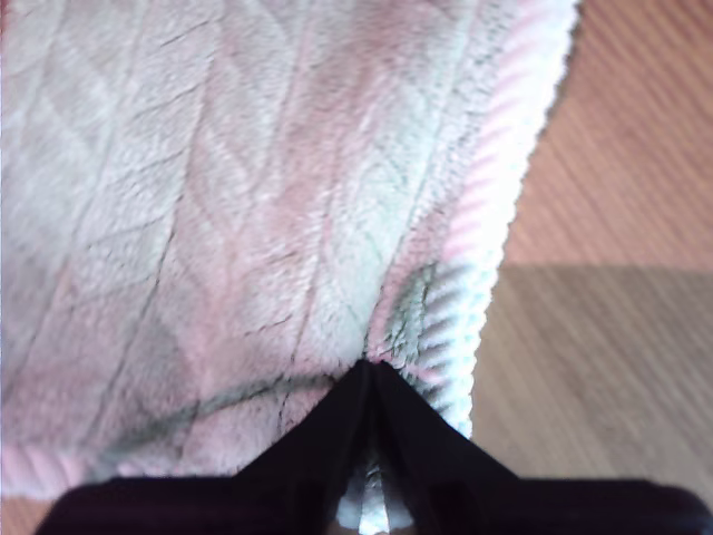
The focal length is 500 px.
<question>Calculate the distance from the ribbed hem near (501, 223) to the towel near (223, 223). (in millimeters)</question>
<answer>73 millimeters</answer>
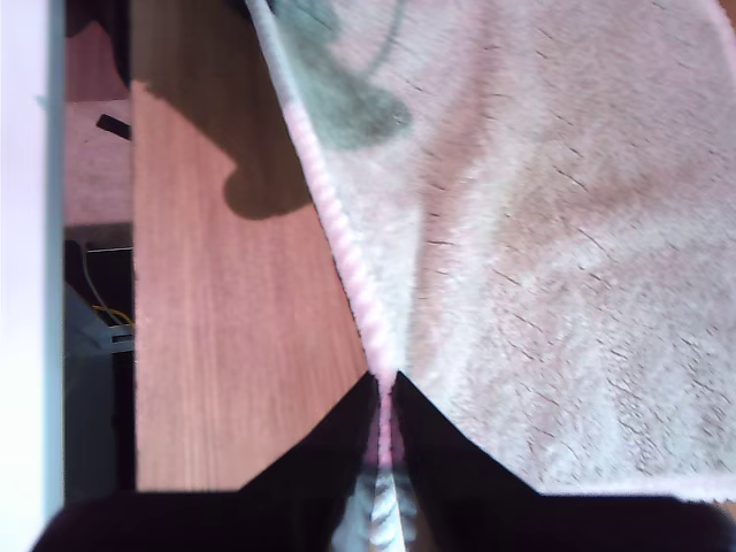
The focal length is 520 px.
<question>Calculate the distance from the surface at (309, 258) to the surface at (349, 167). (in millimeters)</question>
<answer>44 millimeters</answer>
